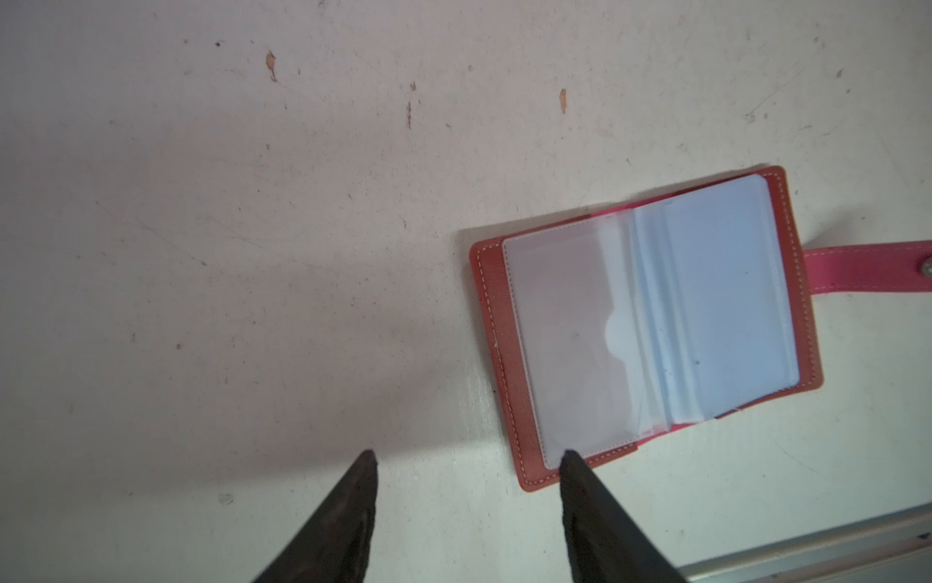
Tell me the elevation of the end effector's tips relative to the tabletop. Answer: ~1.9 inches
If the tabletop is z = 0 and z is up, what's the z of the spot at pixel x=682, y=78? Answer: ~0.0 inches
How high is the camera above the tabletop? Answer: ~5.5 inches
